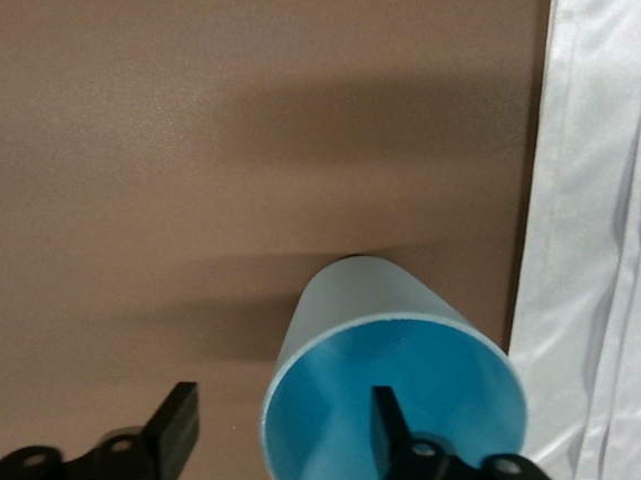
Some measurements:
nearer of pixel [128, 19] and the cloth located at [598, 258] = pixel [128, 19]
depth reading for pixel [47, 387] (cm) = 20.4
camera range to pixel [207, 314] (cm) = 19.8
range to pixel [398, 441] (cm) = 11.9
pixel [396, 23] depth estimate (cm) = 16.9
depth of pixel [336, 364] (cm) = 20.4
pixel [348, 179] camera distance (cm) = 18.4
